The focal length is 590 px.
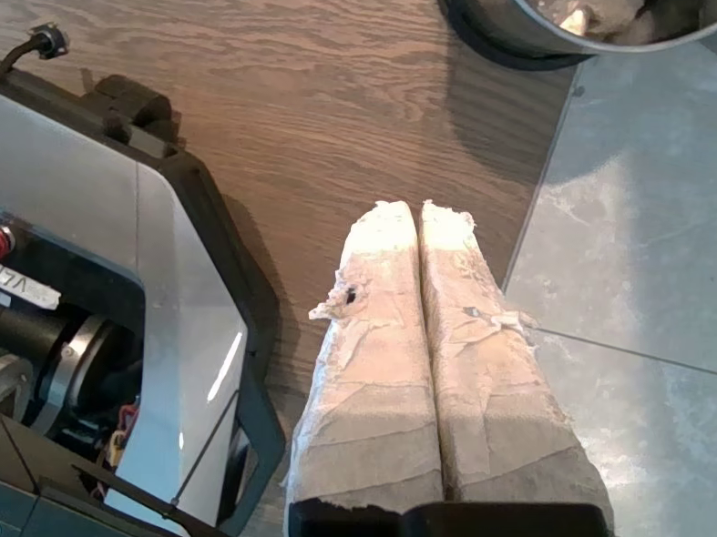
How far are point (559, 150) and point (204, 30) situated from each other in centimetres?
42.6

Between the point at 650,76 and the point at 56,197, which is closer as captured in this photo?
the point at 56,197

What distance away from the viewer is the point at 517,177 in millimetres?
682

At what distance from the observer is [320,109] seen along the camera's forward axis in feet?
2.21

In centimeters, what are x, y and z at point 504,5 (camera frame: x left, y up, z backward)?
(-9.8, 17.7, -38.8)

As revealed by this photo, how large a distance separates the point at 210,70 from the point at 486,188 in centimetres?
34.8

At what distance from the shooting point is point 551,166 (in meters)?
0.67

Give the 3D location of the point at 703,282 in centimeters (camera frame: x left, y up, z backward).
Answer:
(-42.0, -1.7, -70.6)

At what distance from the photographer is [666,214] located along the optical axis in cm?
68.1

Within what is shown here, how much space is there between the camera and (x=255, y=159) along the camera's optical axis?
70.7 centimetres

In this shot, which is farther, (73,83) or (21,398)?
(73,83)

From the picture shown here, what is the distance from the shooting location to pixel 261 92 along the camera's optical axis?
67.4 centimetres

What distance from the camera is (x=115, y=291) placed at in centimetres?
50.9

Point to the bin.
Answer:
(507,14)

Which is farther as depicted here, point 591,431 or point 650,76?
point 591,431

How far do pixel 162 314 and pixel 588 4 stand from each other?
1.481 feet

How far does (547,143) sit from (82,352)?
21.69 inches

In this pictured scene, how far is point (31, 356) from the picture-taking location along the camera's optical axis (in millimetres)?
590
